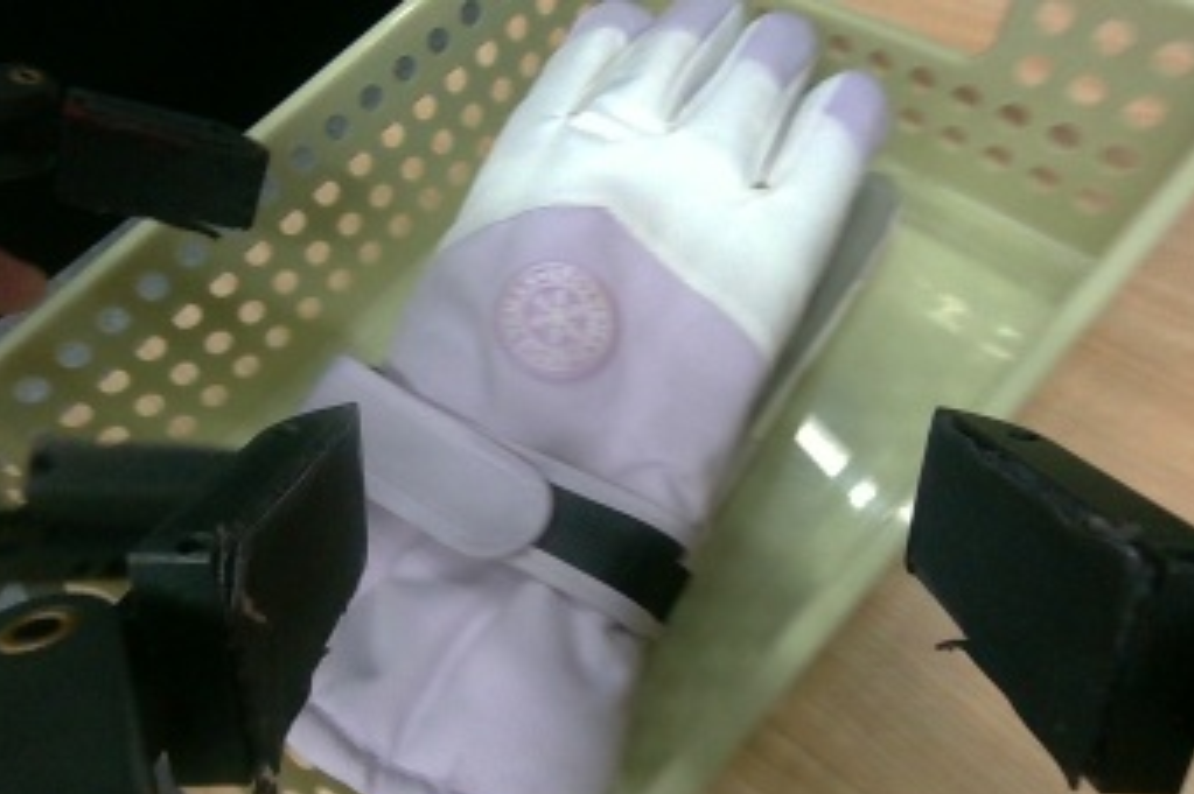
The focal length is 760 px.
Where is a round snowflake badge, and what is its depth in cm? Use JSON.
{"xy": [554, 306], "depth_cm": 18.2}
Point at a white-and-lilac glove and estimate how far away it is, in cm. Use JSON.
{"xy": [611, 292], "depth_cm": 18.5}
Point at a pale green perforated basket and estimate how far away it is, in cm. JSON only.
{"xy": [1066, 131], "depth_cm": 21.0}
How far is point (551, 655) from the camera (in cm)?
15.2
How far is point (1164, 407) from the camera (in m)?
0.213
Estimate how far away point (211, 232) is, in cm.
18.3
